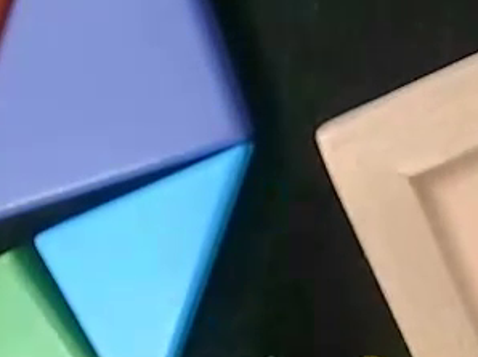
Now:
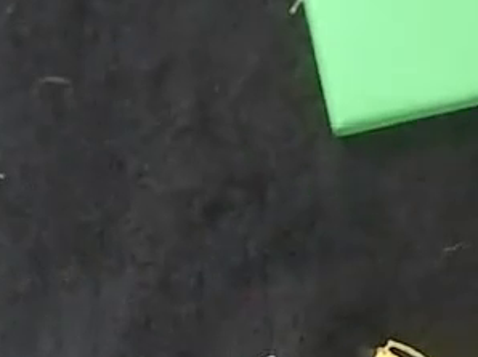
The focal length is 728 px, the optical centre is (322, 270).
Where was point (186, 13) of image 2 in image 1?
out of view
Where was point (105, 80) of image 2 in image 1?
out of view
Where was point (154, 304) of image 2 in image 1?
out of view
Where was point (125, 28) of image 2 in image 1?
out of view
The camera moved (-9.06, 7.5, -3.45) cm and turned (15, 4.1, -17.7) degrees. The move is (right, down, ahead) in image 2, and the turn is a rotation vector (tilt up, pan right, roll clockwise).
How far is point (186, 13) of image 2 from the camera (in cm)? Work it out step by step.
Same point in image 1: out of view, so can't triangulate
Depth: about 13.2 cm
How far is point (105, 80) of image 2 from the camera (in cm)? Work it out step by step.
Same point in image 1: out of view, so can't triangulate
Depth: about 13.3 cm
